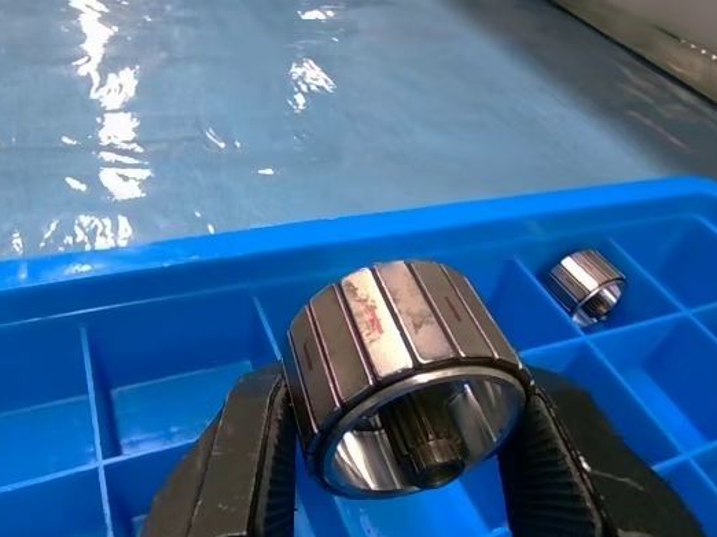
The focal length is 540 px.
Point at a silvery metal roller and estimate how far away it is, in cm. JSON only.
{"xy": [583, 282], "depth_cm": 22.0}
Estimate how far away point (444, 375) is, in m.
0.07
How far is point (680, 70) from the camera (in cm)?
50.8
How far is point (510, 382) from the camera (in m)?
0.08
